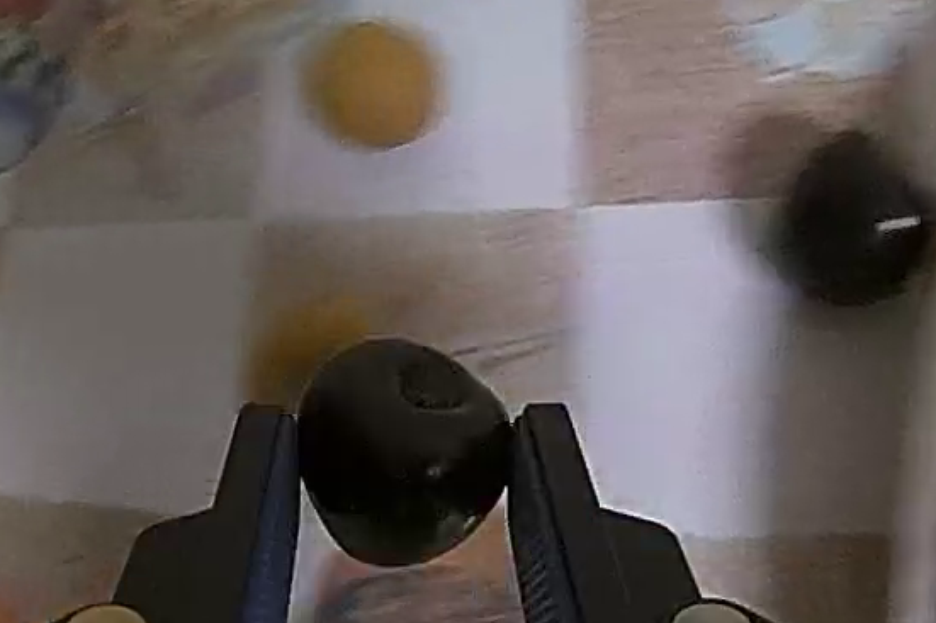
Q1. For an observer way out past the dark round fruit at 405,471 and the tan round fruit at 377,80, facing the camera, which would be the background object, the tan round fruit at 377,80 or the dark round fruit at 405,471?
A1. the dark round fruit

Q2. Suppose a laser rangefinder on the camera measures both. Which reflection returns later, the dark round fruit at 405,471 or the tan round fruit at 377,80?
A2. the tan round fruit

